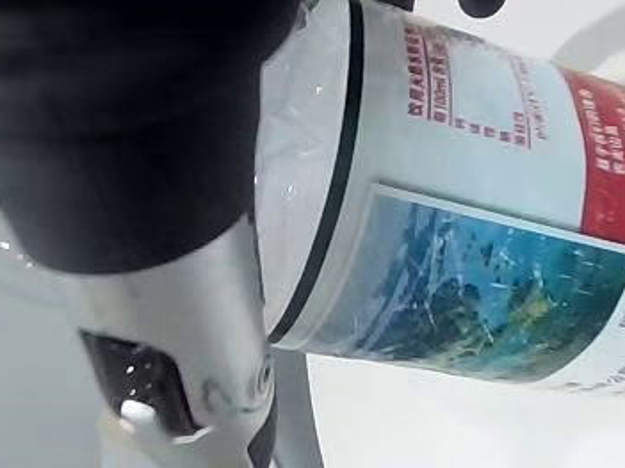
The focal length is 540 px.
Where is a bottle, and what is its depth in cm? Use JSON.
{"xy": [478, 210], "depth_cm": 9.1}
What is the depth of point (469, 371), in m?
0.103
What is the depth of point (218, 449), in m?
0.083
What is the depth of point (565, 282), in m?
0.096
